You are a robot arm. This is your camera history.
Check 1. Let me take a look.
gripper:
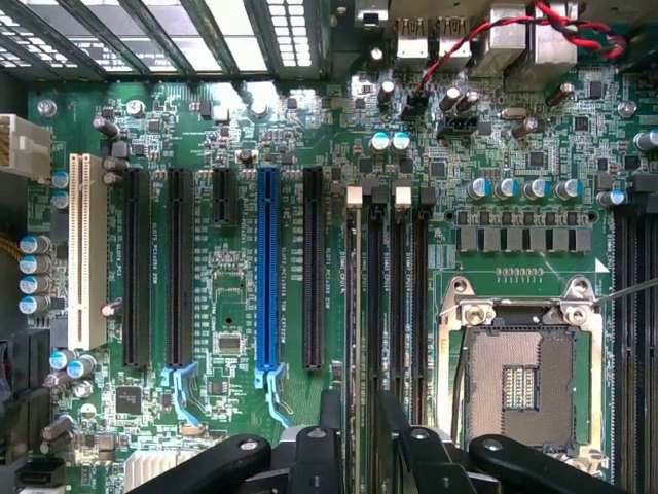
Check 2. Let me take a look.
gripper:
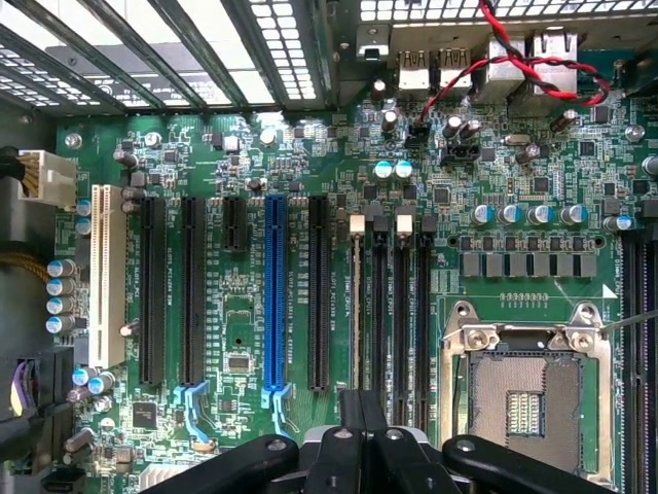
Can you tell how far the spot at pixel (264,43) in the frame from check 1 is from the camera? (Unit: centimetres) About 15.7cm.
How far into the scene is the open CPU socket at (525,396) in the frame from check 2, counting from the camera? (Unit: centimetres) The open CPU socket at (525,396) in the frame from check 2 sits about 18.6cm away.
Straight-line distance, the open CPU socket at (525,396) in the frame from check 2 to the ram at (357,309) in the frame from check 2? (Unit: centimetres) I get 8.8cm.
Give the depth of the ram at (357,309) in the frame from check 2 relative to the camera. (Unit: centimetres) 18.8cm, roughly.
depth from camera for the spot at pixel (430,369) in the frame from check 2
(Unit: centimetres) It's 18.6cm away.
